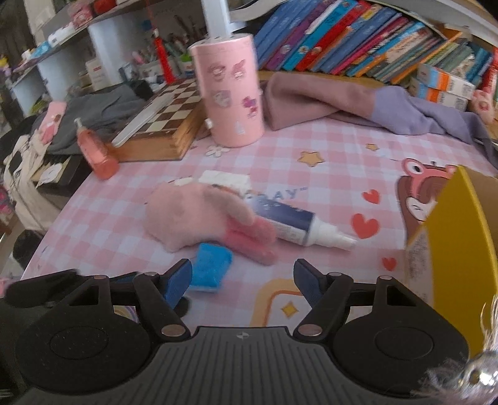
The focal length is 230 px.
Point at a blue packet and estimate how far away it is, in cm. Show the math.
Position in the image: (210, 271)
Endpoints: (207, 292), (215, 244)
Size in pixels = √((215 − 207)² + (292 − 244)²) = 49 px
Physical size ≈ 4.4 cm
Depth = focal length × physical size / size in pixels = 230 × 4.4 / 49 = 20.7 cm
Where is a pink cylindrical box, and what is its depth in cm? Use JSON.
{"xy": [230, 90], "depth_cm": 27.2}
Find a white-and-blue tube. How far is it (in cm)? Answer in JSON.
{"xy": [299, 226], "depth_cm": 20.0}
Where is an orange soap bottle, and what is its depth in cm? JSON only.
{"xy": [95, 150], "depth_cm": 32.1}
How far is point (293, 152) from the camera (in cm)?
31.6
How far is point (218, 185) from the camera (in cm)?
21.5
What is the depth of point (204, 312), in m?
0.191
